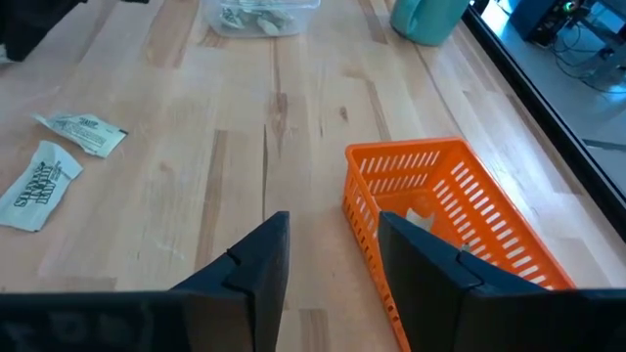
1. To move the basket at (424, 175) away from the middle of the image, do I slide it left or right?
Right.
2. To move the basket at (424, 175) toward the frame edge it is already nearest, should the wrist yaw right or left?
Left.
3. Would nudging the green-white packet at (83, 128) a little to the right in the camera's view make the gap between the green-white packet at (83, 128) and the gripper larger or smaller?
Smaller.
